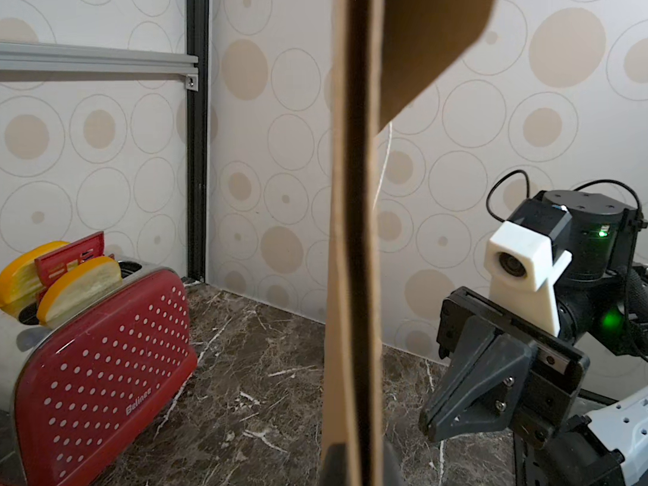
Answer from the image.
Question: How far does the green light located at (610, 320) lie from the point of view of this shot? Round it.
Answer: 0.32 m.

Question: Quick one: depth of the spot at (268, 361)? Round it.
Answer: 0.72 m.

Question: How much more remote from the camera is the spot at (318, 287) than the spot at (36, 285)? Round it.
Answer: 0.42 m.

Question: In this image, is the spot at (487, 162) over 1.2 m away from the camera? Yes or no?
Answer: No.

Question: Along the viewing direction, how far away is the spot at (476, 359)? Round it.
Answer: 0.25 m.

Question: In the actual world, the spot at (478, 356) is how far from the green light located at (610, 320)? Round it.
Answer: 0.16 m.

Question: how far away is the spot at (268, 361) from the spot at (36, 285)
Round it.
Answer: 0.36 m.

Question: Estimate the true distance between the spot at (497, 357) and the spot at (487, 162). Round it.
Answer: 0.50 m.

